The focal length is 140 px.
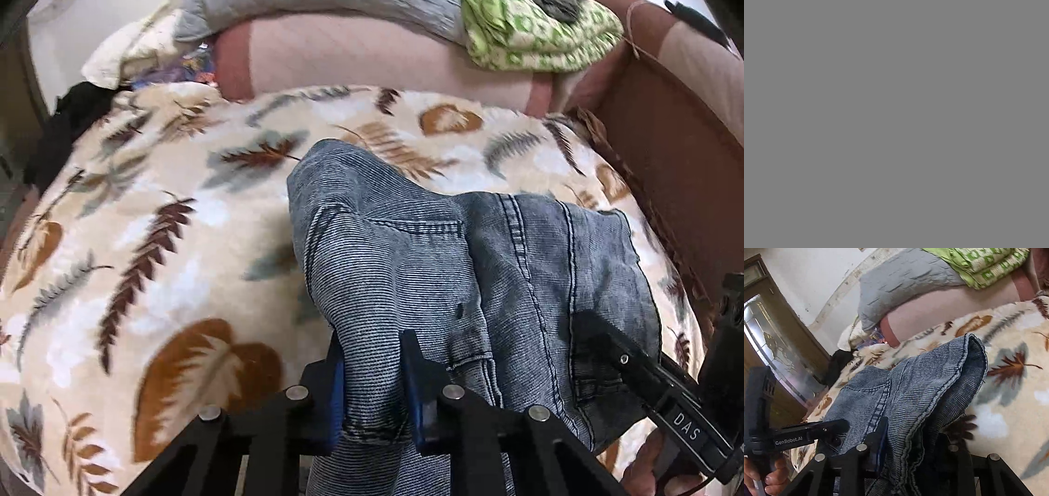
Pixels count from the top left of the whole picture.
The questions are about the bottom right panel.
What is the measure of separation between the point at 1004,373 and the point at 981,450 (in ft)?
0.488

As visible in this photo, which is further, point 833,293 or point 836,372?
point 833,293

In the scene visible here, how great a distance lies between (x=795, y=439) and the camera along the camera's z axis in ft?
0.335

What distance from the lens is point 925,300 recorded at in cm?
56.5

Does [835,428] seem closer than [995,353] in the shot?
Yes

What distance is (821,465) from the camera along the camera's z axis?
0.054 m

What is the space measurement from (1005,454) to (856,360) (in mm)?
877

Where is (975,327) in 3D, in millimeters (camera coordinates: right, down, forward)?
(253, -151, 389)

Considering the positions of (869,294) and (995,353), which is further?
(869,294)

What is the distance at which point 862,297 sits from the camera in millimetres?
727

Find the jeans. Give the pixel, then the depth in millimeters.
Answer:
[914, 387], 111 millimeters

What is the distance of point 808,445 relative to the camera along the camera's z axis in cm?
43.7

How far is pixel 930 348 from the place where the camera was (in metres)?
0.454

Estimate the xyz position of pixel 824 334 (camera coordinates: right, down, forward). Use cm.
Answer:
(-78.9, -42.7, 136.2)

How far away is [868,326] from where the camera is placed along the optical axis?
77.1cm

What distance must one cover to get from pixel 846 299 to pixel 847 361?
1.743 feet

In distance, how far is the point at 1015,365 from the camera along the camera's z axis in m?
0.194

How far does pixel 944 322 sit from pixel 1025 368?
0.441 m
